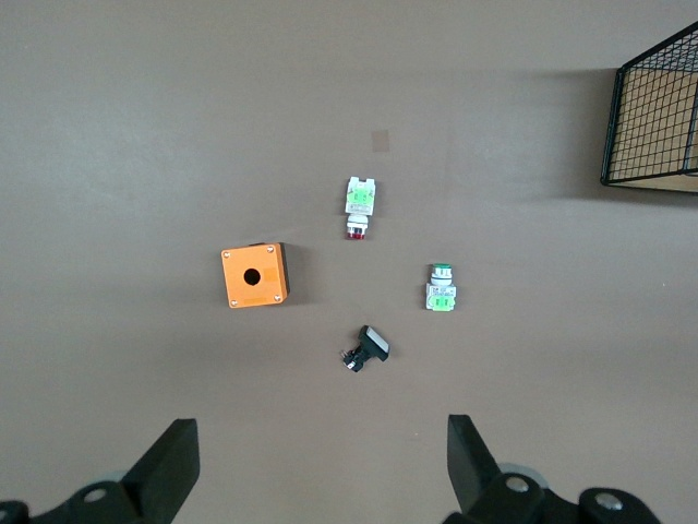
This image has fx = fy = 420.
How far is it from the orange box at pixel (252, 276) over to the spot at pixel (332, 243)? Roughly 12.2cm in a straight line.
How far is it from the spot at pixel (139, 108) over to the spot at pixel (522, 481)? Roughly 64.5cm in a straight line.
How far is it from the spot at pixel (351, 508) over to the spot at pixel (284, 326)? Roughly 30.4cm in a straight line.
How far is it from the spot at pixel (629, 234) over to the spot at pixel (296, 293)? Roughly 48.2cm in a straight line.
For this image, is the orange box at pixel (252, 276) less than 100cm away from the camera? Yes.
